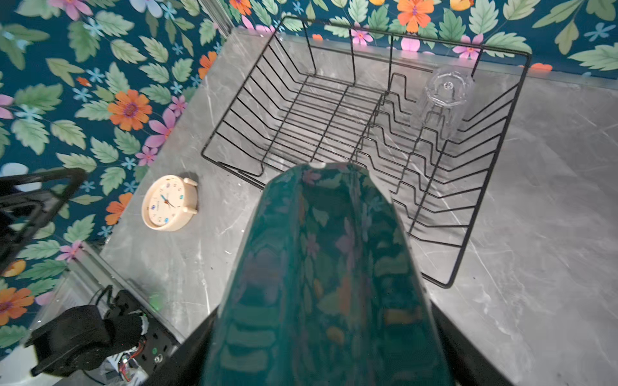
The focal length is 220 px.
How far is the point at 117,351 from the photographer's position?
39.9cm

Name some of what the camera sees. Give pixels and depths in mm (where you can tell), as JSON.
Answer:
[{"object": "clear glass", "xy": [445, 96]}, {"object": "dark green mug", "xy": [321, 268]}, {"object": "cream clock", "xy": [168, 207], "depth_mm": 510}]

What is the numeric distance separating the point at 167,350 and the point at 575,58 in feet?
2.998

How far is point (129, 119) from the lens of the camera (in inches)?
23.56

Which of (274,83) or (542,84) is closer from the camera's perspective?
(542,84)

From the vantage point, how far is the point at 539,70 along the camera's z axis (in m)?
0.422

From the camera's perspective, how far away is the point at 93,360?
352 mm

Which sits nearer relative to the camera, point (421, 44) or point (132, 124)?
point (421, 44)

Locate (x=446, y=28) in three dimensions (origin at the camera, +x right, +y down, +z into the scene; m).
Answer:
(0.248, -0.301, 0.440)

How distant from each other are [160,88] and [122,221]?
368 millimetres

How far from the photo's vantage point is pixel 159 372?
0.200 feet

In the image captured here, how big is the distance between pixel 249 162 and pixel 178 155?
0.236 meters

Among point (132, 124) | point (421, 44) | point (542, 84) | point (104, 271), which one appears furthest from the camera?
point (132, 124)

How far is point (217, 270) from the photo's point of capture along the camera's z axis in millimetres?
462

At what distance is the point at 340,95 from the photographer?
0.507 m

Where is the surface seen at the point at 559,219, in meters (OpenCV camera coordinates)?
(0.365, 0.048, 0.335)

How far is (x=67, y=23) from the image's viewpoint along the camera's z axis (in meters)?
0.458

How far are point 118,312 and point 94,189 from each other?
0.320 m
